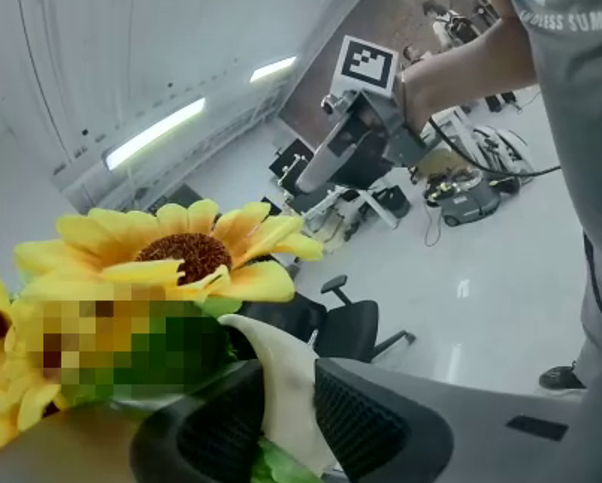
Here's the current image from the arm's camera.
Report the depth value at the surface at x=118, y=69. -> 113.6 centimeters.
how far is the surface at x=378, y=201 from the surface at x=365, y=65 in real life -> 210.1 centimeters.
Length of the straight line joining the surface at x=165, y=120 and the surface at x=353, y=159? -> 180.6 centimeters.
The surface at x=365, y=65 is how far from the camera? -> 22.2 centimeters.
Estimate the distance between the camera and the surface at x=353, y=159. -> 26.0 centimeters.
